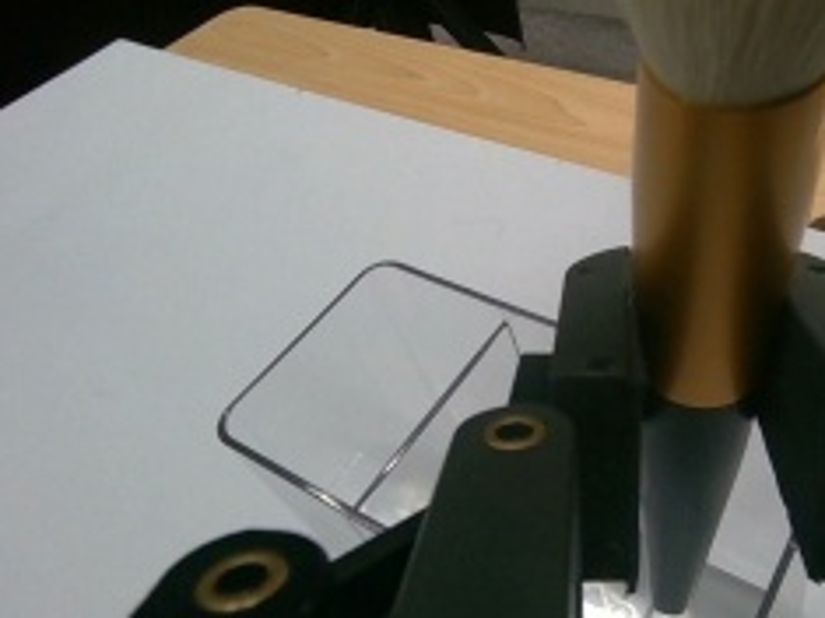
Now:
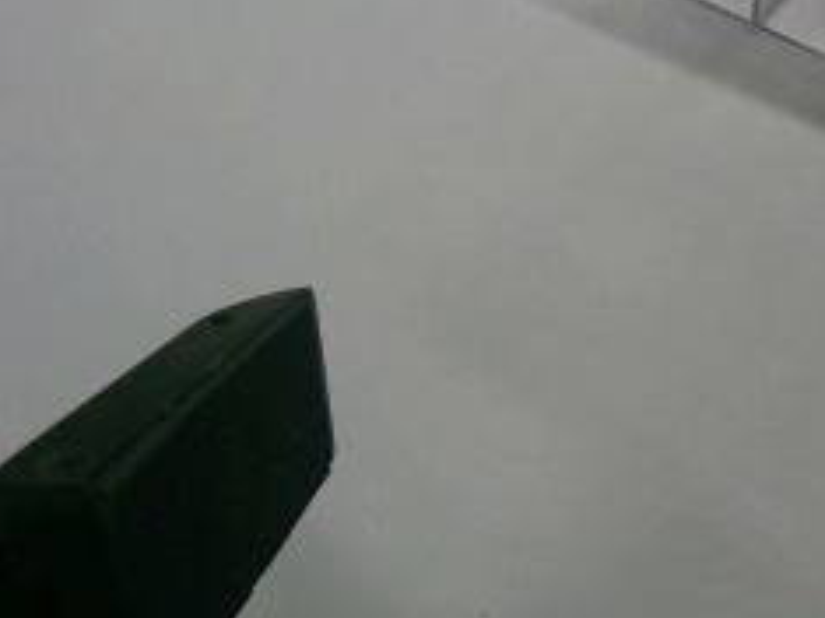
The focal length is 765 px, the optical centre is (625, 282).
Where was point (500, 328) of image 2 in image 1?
out of view
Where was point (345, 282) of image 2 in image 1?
out of view
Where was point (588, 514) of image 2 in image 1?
out of view
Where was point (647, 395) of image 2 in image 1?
out of view
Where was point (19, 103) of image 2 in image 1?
out of view
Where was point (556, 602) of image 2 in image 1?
out of view
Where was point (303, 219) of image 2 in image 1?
out of view
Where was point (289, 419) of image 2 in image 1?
on the gripper
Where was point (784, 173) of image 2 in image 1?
out of view
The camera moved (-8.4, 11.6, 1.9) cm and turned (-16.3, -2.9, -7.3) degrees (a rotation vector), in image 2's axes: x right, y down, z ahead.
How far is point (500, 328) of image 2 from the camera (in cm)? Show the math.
Match in image 1: out of view, so can't triangulate
Depth ≈ 19.9 cm
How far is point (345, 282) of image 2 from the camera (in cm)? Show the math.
Match in image 1: out of view, so can't triangulate
Depth ≈ 21.0 cm
